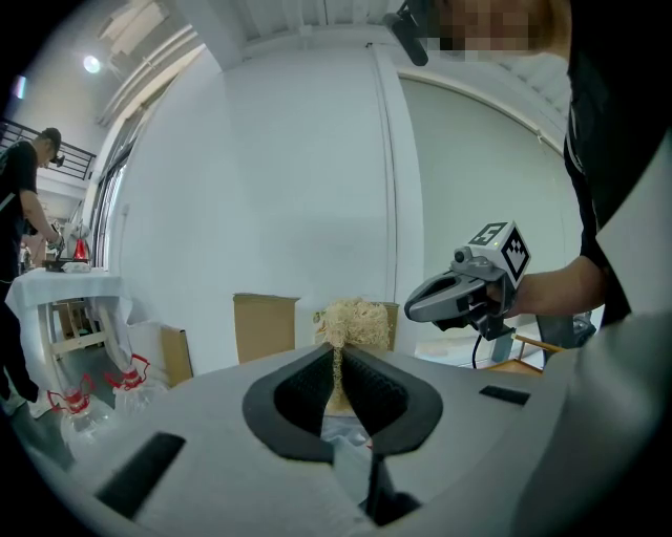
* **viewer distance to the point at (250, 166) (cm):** 57.0
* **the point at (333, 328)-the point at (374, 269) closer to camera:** point at (333, 328)
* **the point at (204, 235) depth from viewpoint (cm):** 58.0
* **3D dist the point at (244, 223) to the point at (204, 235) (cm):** 22.4
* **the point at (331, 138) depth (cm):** 55.5
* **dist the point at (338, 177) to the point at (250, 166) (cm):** 39.3
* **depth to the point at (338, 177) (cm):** 55.3
